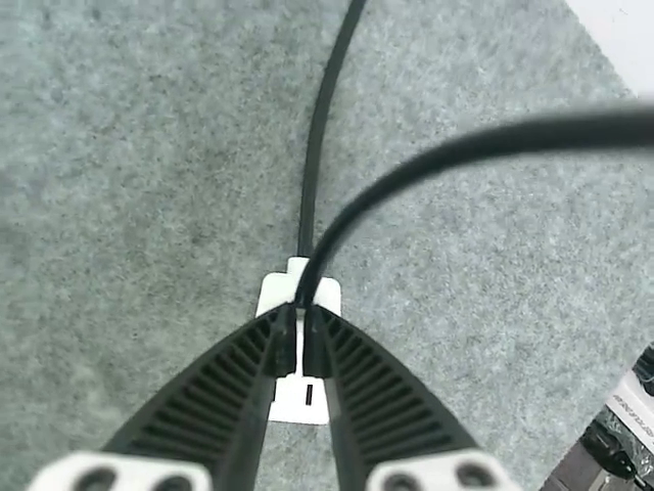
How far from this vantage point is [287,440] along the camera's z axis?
16.9 cm

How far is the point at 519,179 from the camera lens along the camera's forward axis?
191 mm

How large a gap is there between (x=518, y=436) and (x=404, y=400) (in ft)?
0.41

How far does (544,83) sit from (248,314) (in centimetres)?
15.2

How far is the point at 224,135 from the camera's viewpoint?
16.6 cm

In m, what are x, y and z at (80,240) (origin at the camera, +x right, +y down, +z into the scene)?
(-0.081, 0.000, 0.156)

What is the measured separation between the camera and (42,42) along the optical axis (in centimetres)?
15.5

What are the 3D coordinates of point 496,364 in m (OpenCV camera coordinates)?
(0.070, 0.050, 0.188)

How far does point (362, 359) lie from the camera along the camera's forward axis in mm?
105

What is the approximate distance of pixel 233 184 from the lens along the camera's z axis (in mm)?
167

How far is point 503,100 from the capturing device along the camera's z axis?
0.19m

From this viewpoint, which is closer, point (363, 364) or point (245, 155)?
point (363, 364)

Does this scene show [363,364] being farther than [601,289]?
No

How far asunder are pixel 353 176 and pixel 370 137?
1.7 centimetres

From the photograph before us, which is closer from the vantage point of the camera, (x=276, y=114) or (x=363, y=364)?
(x=363, y=364)

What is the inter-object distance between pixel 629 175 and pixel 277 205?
6.09 inches

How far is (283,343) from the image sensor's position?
0.12 meters
